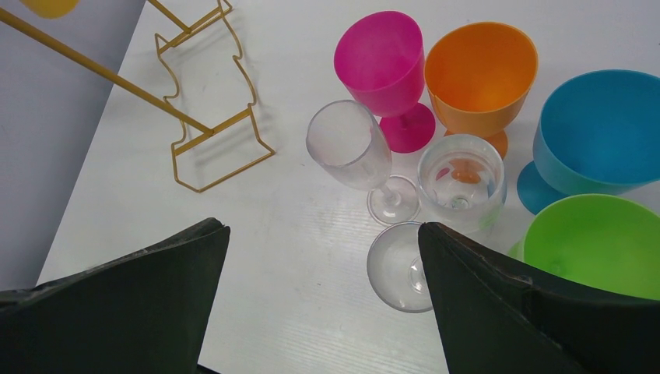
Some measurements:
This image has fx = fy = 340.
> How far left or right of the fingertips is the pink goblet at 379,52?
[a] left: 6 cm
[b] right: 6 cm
b
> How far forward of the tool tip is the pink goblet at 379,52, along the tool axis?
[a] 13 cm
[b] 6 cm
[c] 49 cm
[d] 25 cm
d
